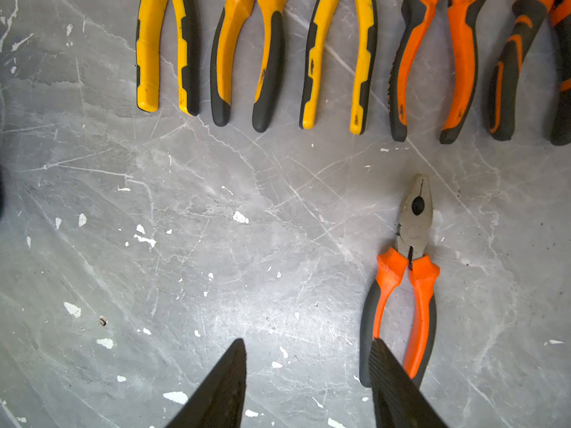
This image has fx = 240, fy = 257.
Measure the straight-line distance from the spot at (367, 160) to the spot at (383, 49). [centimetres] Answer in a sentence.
The actual distance between the spot at (367, 160) and the spot at (383, 49) is close to 7.9 cm.

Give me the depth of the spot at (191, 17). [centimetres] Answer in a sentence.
Looking through the camera, the spot at (191, 17) is about 20.2 cm away.

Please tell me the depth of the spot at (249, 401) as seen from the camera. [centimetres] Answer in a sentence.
From where the picture was taken, the spot at (249, 401) is about 22.7 cm away.

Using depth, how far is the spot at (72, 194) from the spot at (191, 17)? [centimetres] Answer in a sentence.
The spot at (191, 17) lies at a distance from the spot at (72, 194) of about 19.5 cm.

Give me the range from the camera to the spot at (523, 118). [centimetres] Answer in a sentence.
The distance from the camera to the spot at (523, 118) is 16.3 cm.

